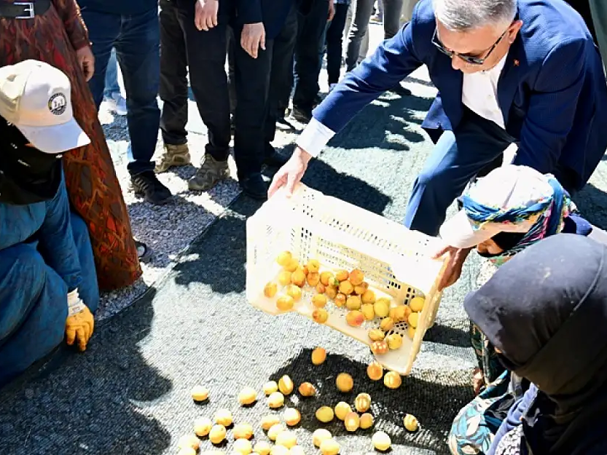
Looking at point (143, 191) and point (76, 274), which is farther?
point (143, 191)

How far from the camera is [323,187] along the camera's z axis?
4.10m

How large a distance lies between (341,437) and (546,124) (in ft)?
4.27

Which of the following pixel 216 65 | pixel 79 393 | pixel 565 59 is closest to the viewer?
pixel 565 59

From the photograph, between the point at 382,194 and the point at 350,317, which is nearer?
the point at 350,317

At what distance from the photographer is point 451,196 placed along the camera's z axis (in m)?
2.68

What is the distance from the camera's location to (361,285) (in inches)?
100

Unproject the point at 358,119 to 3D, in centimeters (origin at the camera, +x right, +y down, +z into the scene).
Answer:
(43, -84, 517)

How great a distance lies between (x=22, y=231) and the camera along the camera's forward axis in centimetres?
239

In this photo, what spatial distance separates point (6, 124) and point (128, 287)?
1139mm

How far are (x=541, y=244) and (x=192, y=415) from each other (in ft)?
5.16

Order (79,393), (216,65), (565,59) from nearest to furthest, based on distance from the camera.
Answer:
(565,59) → (79,393) → (216,65)

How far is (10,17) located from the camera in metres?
2.44

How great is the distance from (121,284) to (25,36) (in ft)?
3.64

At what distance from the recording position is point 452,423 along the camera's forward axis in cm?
220

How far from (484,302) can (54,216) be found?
5.92ft

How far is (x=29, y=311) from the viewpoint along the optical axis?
2483 mm

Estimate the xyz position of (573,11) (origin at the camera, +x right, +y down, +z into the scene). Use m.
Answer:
(0.94, -0.76, 2.28)

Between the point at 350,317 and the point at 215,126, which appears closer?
the point at 350,317

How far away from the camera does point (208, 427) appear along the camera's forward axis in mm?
2341

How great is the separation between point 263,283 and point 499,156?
121 centimetres

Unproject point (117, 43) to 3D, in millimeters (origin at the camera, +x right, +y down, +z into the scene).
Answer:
(-954, -950, 3504)

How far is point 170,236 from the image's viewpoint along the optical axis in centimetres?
352
